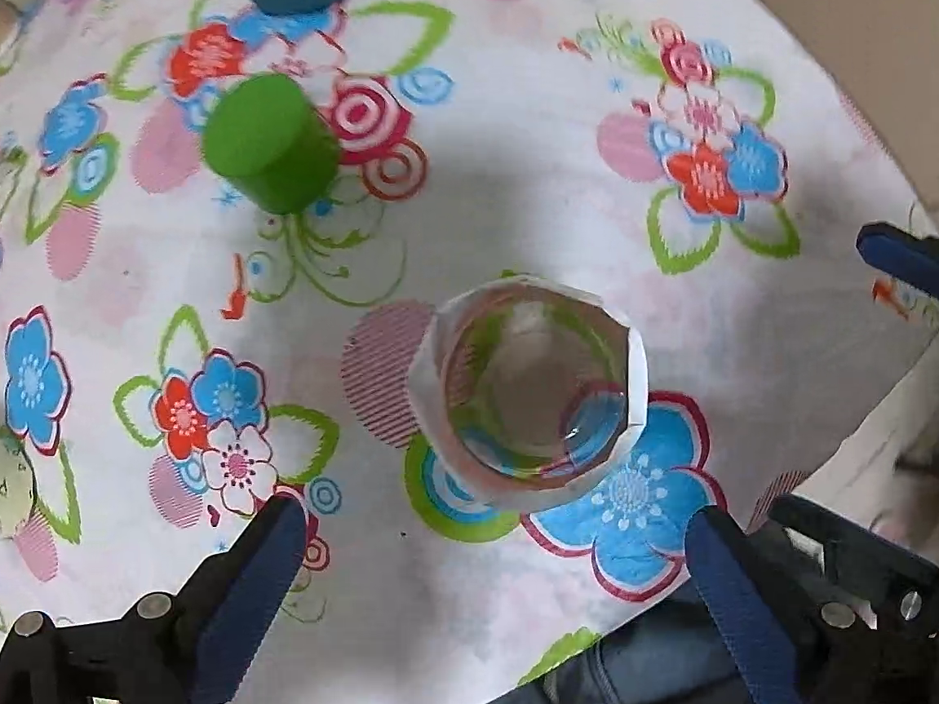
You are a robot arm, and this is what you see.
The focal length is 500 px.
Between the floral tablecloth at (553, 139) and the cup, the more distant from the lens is the floral tablecloth.
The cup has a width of 2.6 inches.
